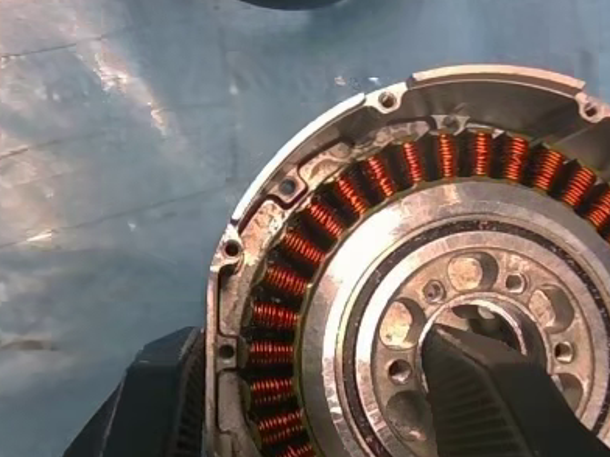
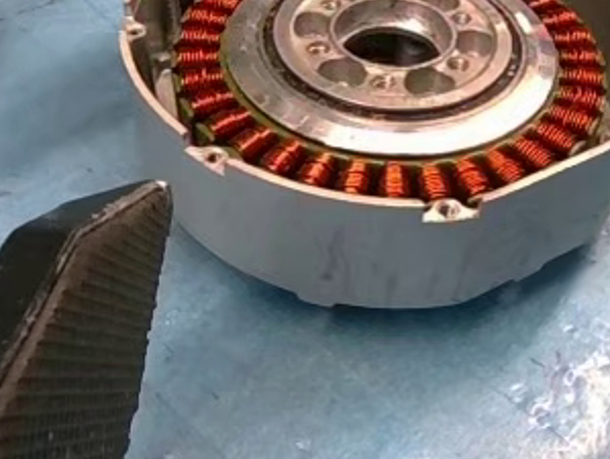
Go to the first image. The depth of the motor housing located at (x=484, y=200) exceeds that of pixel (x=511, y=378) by 0.026 m.
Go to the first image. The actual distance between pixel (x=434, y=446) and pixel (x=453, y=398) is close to 0.015 m.
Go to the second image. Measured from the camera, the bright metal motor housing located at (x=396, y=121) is 0.129 m away.
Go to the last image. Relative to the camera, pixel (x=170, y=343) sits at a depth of 0.134 m.
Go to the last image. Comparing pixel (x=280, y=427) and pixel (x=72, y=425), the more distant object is pixel (x=280, y=427).
